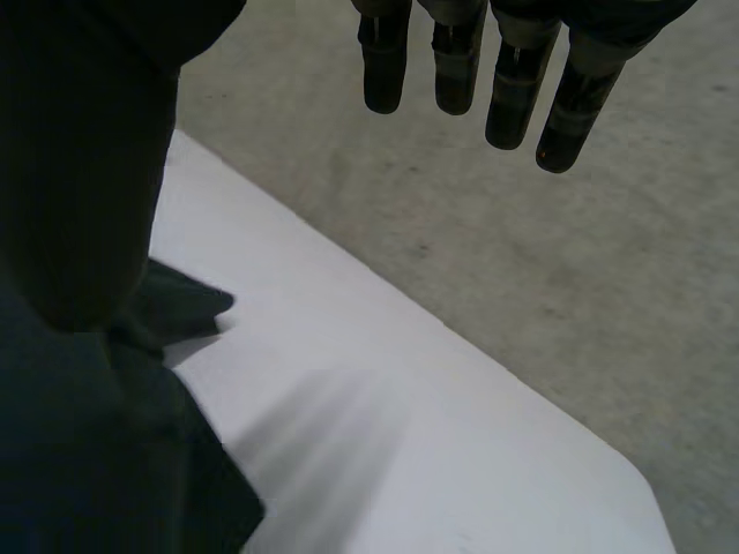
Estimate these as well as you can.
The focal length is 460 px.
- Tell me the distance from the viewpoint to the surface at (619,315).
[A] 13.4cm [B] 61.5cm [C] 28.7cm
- [B] 61.5cm
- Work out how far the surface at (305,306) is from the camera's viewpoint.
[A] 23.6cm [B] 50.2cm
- [B] 50.2cm
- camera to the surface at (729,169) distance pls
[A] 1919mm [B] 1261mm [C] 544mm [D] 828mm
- [C] 544mm
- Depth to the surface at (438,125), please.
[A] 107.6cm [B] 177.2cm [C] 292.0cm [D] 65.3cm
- [D] 65.3cm
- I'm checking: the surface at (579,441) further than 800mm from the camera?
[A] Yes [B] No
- [B] No
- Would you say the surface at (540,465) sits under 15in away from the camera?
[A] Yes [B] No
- [B] No
